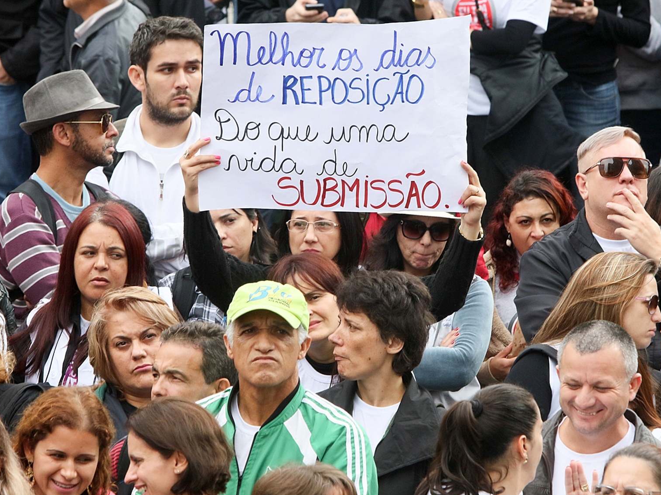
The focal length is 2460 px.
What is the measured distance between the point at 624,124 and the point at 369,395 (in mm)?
8459

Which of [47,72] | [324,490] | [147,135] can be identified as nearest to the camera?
[324,490]

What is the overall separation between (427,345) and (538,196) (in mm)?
2122

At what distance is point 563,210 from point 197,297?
2381 millimetres

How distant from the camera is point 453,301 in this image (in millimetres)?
11053

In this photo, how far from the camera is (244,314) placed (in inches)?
363

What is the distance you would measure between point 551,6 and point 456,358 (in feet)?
19.9

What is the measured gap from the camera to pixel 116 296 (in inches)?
430

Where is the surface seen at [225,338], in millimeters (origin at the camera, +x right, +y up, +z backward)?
(-404, -351, -9471)

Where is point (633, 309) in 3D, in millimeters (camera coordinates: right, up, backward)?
(1273, -260, -10315)

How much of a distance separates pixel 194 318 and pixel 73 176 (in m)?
1.72

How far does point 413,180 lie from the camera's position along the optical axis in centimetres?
1076

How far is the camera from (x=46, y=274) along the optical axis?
12546 millimetres

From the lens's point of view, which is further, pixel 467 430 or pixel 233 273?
pixel 233 273

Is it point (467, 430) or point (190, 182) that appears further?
point (190, 182)

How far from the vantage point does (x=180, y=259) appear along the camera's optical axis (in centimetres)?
1340

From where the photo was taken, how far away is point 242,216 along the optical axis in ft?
42.6

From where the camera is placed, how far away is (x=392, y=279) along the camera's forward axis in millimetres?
10069

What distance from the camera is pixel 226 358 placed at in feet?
33.8

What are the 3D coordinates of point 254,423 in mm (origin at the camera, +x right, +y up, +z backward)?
(-281, -654, -9128)

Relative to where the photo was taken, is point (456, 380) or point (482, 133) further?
point (482, 133)

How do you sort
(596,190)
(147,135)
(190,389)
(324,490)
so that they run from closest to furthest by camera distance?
(324,490) → (190,389) → (596,190) → (147,135)

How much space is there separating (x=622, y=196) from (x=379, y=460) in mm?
2836
